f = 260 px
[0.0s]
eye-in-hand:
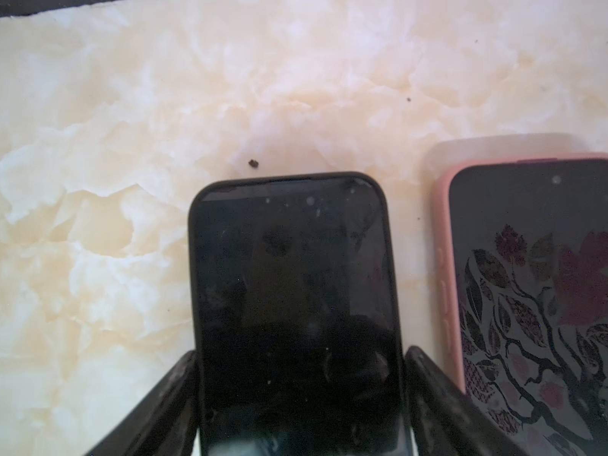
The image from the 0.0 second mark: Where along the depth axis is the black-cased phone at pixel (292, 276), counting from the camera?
0.096 m

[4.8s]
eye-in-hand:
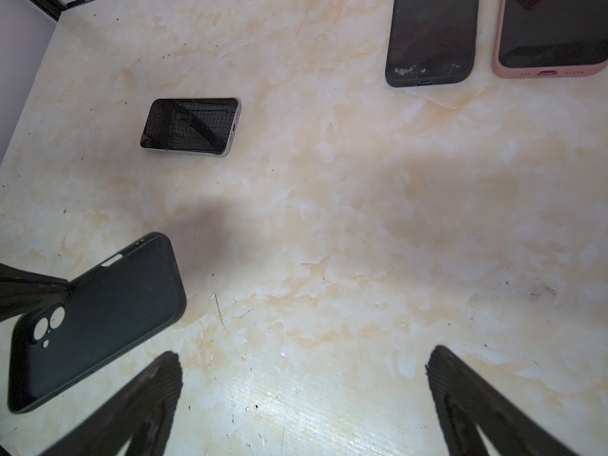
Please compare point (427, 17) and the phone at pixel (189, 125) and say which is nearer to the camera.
Point (427, 17)

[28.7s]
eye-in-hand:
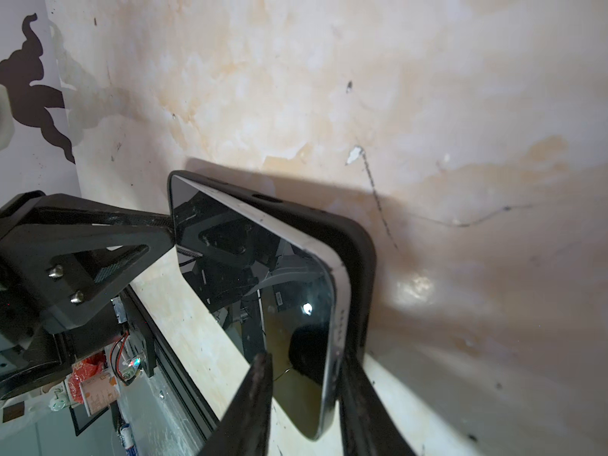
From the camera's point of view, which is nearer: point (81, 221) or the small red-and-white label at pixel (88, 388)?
Point (81, 221)

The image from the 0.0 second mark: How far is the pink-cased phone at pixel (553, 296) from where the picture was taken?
0.097 m

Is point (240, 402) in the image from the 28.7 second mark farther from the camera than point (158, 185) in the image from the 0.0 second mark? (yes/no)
No

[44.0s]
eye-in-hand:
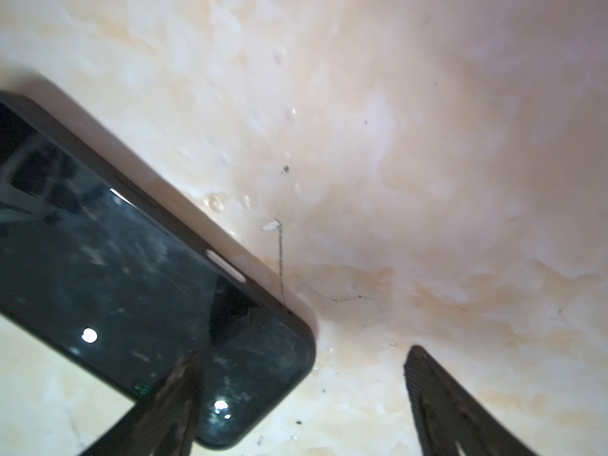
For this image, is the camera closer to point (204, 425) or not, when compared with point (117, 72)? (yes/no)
No

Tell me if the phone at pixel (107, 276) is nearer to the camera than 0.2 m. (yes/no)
Yes

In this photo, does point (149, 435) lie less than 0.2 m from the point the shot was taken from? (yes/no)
Yes

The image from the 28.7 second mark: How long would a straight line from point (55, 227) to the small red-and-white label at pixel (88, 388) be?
0.657 m

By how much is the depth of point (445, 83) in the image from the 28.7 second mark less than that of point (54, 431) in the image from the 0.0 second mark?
0.044 m

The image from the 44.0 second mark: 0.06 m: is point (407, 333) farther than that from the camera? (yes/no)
Yes

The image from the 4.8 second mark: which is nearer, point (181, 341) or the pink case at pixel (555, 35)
The pink case at pixel (555, 35)

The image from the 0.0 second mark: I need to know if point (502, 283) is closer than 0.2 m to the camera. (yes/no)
Yes

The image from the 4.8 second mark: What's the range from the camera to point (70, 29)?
0.515 m

